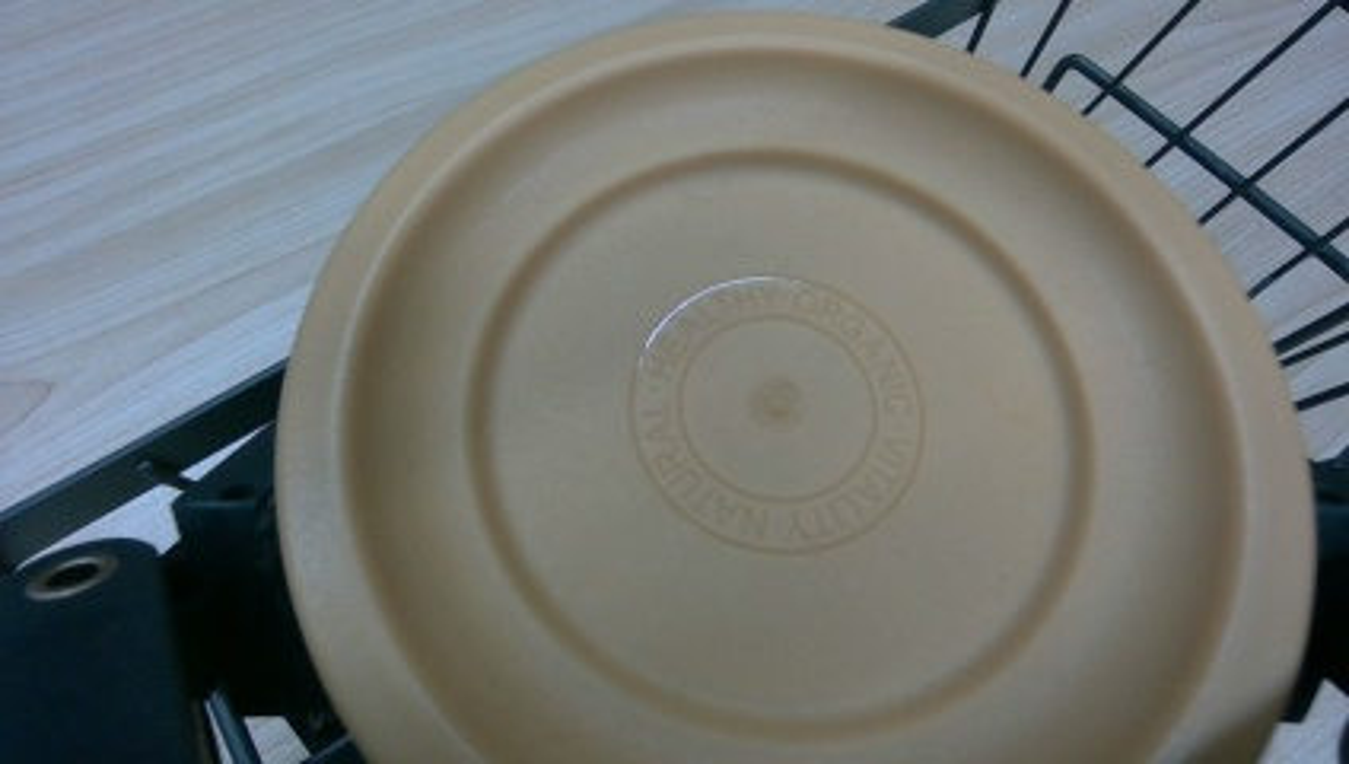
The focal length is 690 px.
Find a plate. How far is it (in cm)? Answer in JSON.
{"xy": [793, 469], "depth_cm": 5.6}
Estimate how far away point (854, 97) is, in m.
0.063
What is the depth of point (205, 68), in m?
0.235
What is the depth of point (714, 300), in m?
0.060
